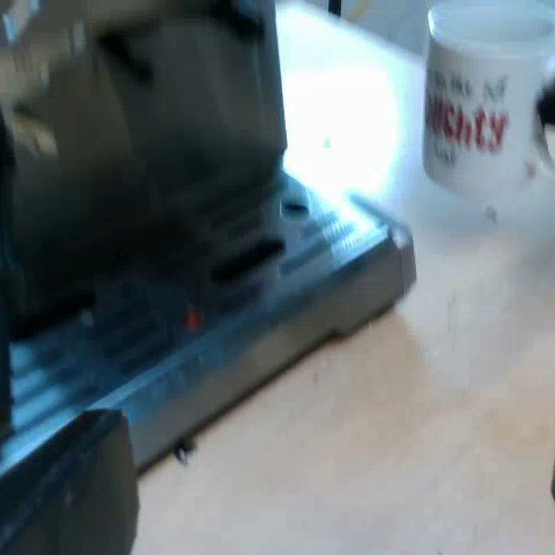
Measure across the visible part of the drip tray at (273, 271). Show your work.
Real size ≈ 10.2 cm
Opposite edges: (119, 271), (214, 416)
Apparent size = sqrt((214 - 119)^2 + (416 - 271)^2) = 173 px
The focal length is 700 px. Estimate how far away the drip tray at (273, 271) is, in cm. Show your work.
Depth = focal length * real size / apparent size = 700 * 10.2 / 173 = 41.3 cm
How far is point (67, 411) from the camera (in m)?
0.336
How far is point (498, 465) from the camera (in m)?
0.398
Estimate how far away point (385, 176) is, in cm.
59.8
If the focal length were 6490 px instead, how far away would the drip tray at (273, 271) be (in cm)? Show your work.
Depth = focal length * real size / apparent size = 6490 * 10.2 / 173 = 382.6 cm
